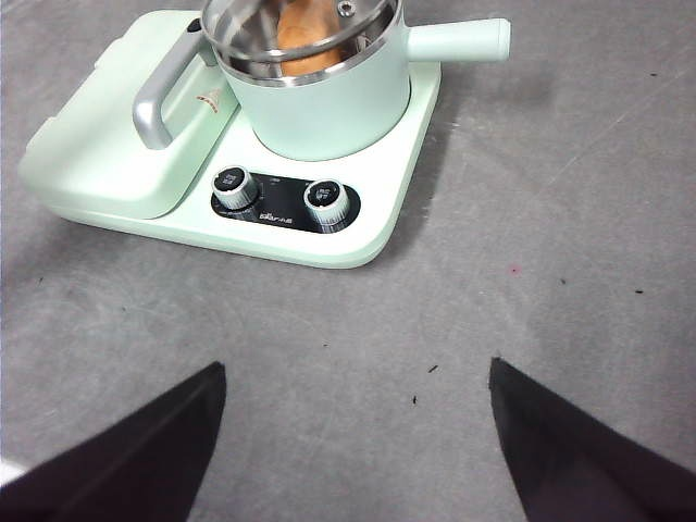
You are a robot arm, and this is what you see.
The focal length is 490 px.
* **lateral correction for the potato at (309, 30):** left
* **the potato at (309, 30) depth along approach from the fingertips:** 31.8 cm
